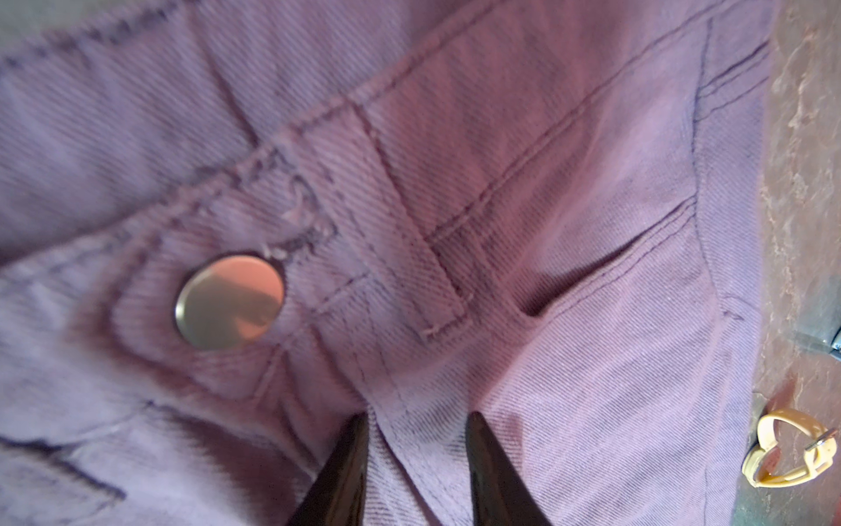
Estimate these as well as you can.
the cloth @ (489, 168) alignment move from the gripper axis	0.02 metres right and 0.07 metres up
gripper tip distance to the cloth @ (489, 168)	0.08 metres
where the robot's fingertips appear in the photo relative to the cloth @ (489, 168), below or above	below
